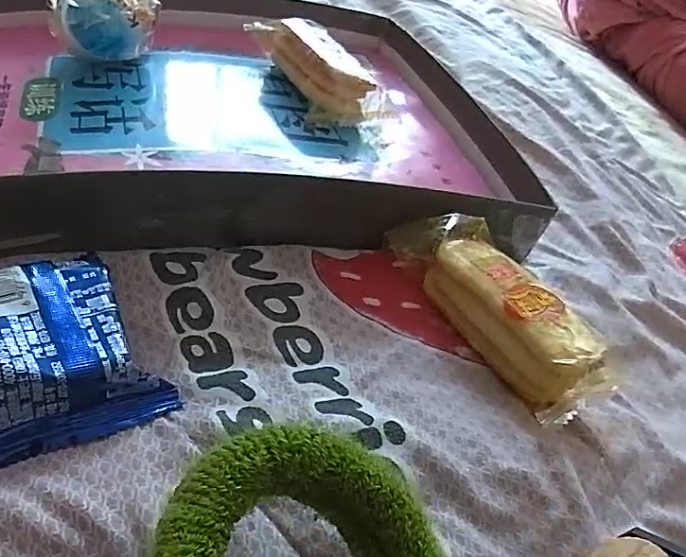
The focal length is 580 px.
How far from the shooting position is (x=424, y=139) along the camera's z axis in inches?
13.38

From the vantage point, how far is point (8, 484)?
12.7cm

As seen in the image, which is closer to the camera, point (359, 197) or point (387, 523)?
point (387, 523)

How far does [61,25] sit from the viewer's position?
269 mm

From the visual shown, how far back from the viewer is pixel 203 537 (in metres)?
0.11

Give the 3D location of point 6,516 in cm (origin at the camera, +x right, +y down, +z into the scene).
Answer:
(-8.3, 5.7, 11.9)

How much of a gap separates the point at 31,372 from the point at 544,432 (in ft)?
0.56

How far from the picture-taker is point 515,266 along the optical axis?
9.34 inches

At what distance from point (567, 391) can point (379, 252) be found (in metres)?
0.10

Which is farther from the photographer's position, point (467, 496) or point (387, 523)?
point (467, 496)

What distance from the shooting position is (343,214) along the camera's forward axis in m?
0.24

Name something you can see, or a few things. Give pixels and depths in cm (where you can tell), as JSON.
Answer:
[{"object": "fuzzy green ring", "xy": [296, 539]}, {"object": "blue snack packet", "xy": [37, 359], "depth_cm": 14.3}, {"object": "cracker pack", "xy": [316, 66], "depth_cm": 31.8}, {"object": "dark shallow box", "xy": [199, 226], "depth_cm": 21.8}, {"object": "blue round candy", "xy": [104, 13], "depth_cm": 27.3}, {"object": "yellow biscuit pack", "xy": [515, 326], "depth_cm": 20.8}]

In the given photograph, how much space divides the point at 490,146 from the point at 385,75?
108 millimetres

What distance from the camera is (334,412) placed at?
0.18 m

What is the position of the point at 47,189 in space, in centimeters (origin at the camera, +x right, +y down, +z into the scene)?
(-9.8, -3.5, 18.3)

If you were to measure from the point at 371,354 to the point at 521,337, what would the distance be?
0.06 metres

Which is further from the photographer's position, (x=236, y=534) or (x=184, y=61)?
(x=184, y=61)

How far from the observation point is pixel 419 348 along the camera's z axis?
0.711 ft
